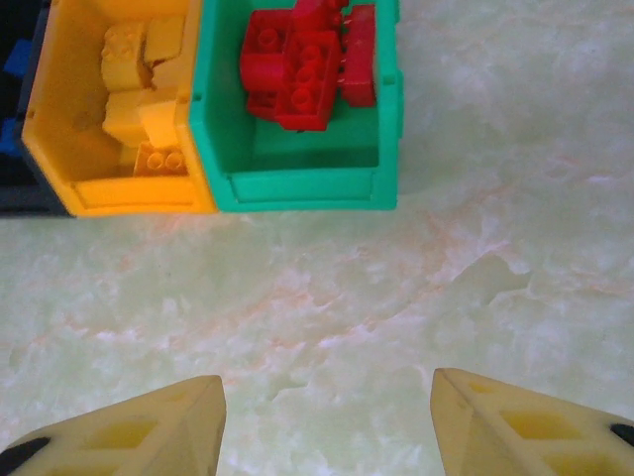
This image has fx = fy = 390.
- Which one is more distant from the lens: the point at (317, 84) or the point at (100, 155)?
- The point at (100, 155)
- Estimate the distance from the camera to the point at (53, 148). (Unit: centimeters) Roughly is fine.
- 27 centimeters
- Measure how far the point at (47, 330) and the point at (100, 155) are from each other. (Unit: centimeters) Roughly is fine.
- 15 centimeters
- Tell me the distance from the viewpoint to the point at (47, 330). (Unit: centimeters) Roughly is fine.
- 31 centimeters
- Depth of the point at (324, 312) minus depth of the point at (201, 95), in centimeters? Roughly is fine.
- 4 centimeters
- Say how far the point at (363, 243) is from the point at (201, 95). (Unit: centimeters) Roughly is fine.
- 14 centimeters
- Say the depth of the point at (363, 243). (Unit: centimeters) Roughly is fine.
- 27 centimeters
